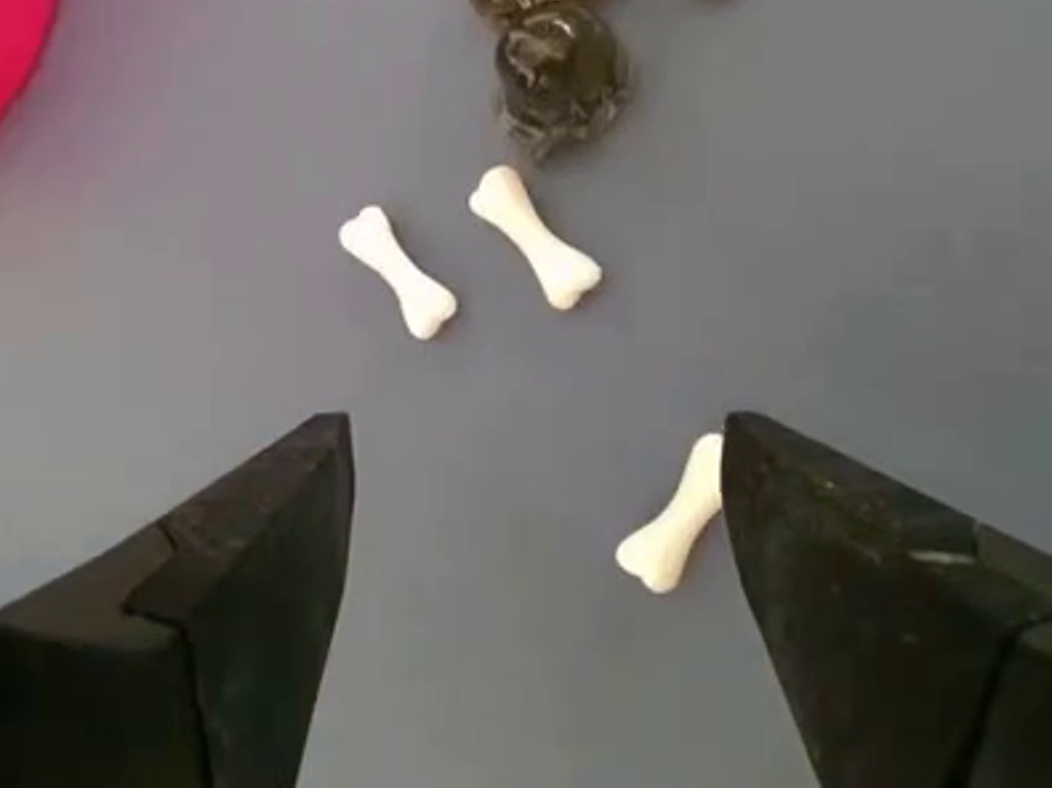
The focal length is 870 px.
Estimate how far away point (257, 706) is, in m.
0.07
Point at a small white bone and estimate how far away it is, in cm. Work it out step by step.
Position in the image: (499, 203)
Endpoints: (482, 180), (583, 293)
Size in the image = sqrt((583 - 482)^2 + (293 - 180)^2) = 152 px
Actual size ≈ 2.4 cm
Depth = focal length * actual size / size in the image = 870 * 2.4 / 152 = 13.7 cm
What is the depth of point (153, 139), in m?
0.18
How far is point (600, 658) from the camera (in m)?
0.13
